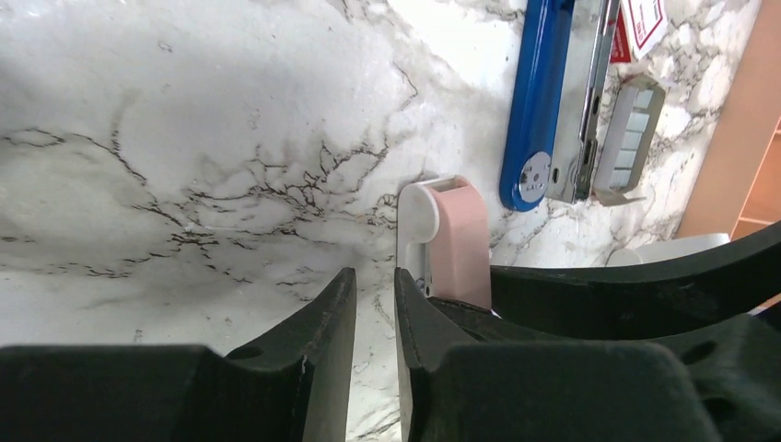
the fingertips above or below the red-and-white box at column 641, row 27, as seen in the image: below
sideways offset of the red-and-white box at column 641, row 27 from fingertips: 5.7 inches to the right
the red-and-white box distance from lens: 8.6 inches
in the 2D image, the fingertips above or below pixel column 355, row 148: below
